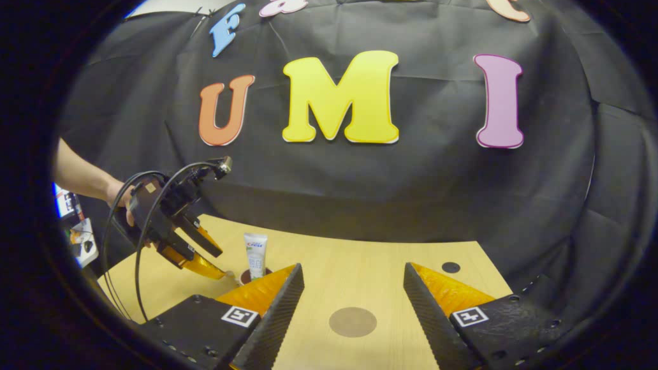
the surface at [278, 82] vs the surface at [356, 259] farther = surface at [278, 82]
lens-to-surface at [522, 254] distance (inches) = 16.8
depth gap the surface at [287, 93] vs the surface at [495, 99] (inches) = 8.3
